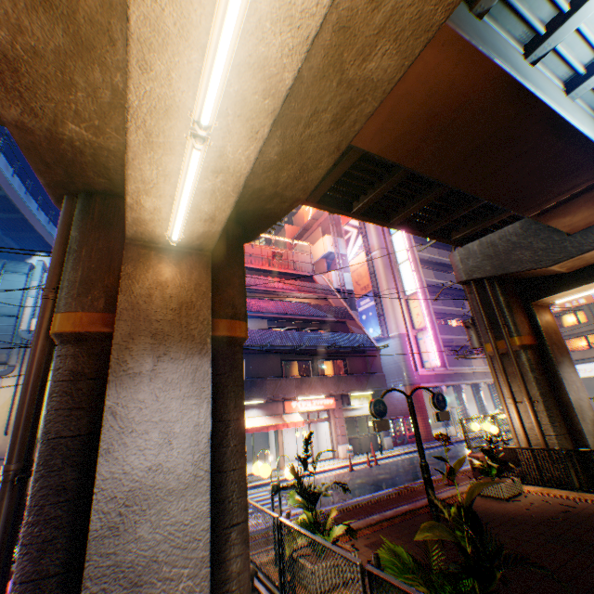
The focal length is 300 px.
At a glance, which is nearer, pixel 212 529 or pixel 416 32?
pixel 416 32

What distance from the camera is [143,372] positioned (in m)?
4.66

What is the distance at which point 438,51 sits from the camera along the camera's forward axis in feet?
14.0

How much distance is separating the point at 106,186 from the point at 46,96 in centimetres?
197

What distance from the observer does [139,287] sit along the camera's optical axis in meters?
5.11

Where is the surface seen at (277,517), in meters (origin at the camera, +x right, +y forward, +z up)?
(-0.38, 5.70, -4.23)

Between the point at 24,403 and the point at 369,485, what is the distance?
1369cm

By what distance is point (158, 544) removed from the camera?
4.00 meters

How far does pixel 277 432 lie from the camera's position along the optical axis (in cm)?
1930

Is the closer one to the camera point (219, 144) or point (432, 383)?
point (219, 144)

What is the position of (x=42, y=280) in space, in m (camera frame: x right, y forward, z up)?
(-14.85, 17.31, 0.95)

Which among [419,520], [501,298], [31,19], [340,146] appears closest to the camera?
[31,19]

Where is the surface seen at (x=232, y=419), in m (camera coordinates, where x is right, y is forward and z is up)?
(-1.17, 5.39, -2.23)

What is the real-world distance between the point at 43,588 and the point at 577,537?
953 centimetres

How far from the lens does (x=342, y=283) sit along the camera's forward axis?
32875 mm

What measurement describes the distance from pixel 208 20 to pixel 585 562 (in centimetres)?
974

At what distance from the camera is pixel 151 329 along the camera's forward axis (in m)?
4.95

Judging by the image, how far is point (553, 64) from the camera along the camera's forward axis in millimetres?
6223

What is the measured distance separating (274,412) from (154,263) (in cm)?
1606

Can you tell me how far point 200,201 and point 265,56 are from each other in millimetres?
2273

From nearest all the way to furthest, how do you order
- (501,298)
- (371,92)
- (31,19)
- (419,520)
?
1. (31,19)
2. (371,92)
3. (419,520)
4. (501,298)

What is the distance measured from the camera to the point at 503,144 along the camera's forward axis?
601 cm

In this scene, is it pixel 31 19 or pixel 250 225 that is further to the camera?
pixel 250 225
